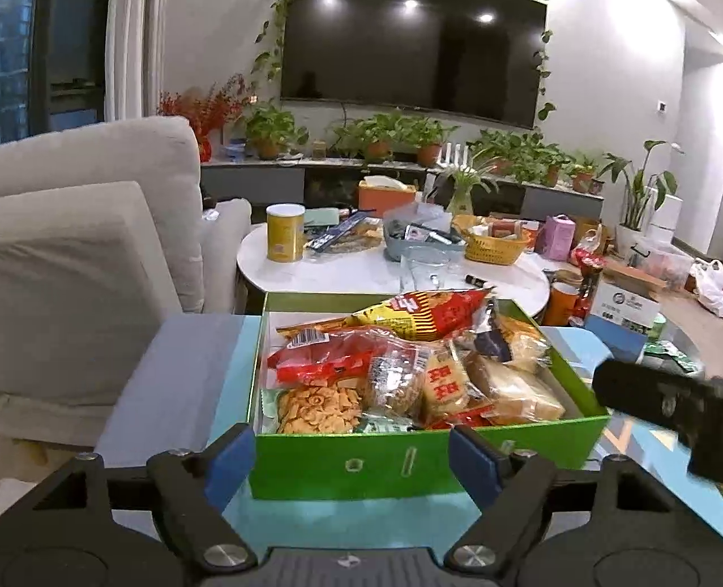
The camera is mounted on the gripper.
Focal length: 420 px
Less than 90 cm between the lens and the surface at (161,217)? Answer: yes
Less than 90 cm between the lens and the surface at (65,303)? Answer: yes
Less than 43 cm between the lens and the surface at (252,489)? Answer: yes
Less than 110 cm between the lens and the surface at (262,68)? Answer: no
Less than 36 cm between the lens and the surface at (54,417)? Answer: no
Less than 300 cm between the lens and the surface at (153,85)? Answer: yes
